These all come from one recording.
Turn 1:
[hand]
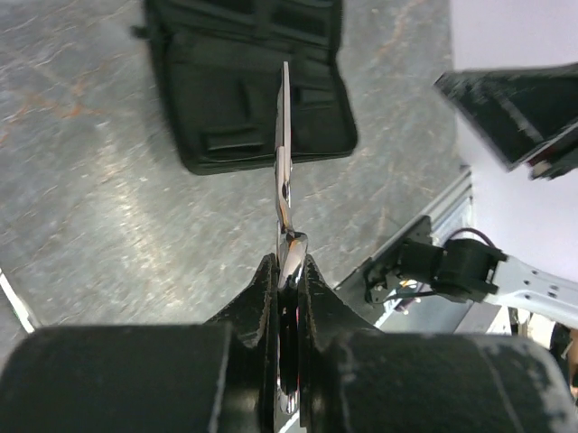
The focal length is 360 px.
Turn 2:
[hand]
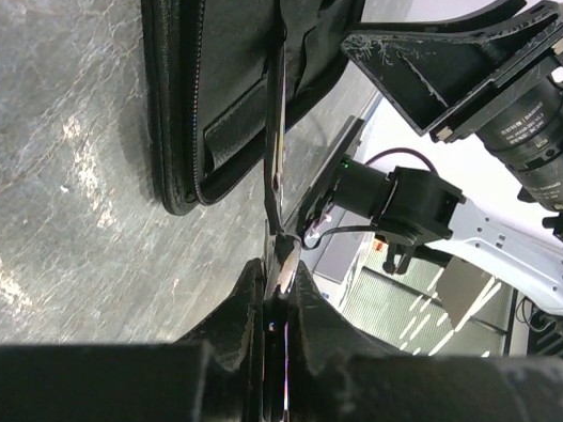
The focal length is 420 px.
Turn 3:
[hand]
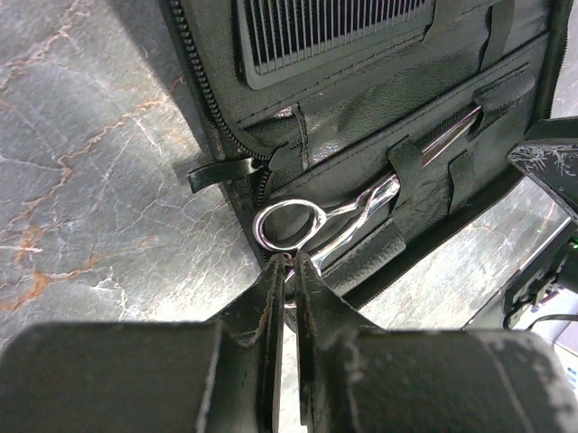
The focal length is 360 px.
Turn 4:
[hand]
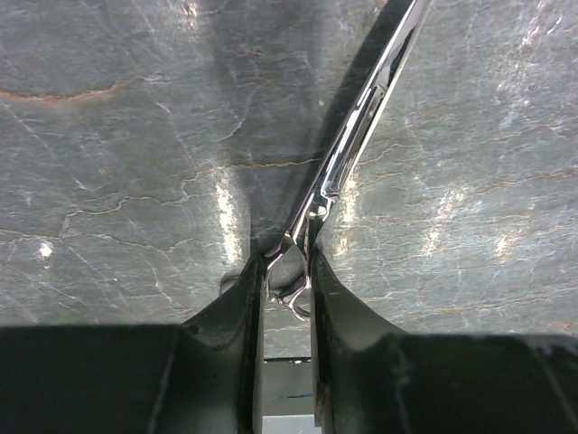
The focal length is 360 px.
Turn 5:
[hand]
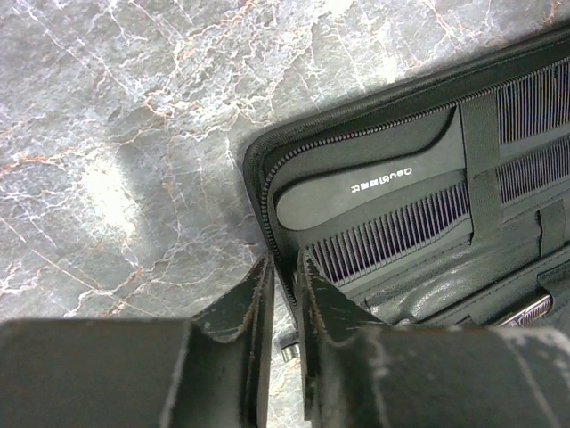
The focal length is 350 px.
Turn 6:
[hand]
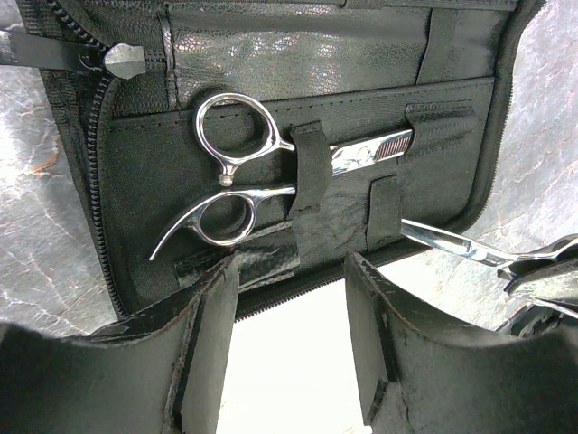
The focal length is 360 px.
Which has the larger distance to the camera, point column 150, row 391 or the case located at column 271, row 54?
The case located at column 271, row 54
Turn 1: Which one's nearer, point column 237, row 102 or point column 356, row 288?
Point column 237, row 102
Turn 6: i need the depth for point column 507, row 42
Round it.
19 cm
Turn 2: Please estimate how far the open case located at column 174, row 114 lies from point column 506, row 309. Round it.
556 cm
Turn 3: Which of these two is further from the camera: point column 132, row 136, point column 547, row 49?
Point column 547, row 49
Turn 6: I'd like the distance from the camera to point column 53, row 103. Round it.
10 cm
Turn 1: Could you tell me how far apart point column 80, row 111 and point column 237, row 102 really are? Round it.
12 cm
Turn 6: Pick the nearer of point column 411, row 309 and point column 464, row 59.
Point column 411, row 309
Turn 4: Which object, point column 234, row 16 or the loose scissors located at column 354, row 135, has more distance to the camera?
The loose scissors located at column 354, row 135
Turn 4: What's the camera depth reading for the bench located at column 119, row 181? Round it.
11 cm
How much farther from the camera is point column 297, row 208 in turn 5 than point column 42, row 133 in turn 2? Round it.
4 cm
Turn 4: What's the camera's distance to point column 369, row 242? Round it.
14 cm
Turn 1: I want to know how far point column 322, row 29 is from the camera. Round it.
38 cm
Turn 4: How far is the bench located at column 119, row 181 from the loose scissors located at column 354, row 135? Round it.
8 cm
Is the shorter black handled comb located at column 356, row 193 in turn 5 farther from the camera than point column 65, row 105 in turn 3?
Yes
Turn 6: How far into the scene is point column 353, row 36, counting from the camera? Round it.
15 cm
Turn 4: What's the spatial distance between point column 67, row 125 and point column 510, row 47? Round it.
12 cm
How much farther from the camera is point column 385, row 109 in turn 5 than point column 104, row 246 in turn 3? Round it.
3 cm
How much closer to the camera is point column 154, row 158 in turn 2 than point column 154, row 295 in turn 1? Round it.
15 cm
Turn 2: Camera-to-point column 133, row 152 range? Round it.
15 cm
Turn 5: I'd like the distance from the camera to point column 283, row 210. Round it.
14 cm
